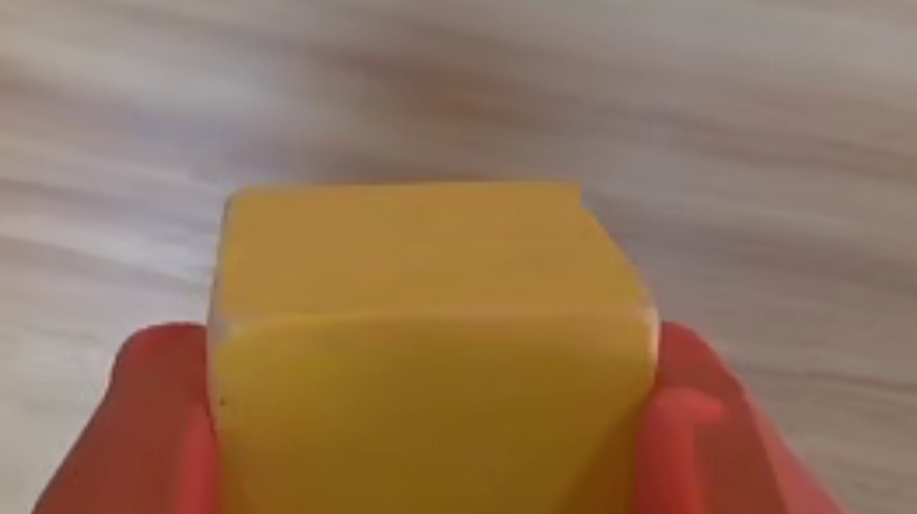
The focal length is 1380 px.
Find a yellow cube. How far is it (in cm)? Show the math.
Location: (432, 351)
Opposite edges: (223, 442), (632, 435)
Apparent size = √((632 − 223)² + (442 − 435)²) = 409 px
Real size ≈ 3.9 cm
Distance = focal length × real size ÷ apparent size = 1380 × 3.9 ÷ 409 = 13.2 cm
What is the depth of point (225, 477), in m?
0.131
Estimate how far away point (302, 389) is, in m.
0.127
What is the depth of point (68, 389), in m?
0.257
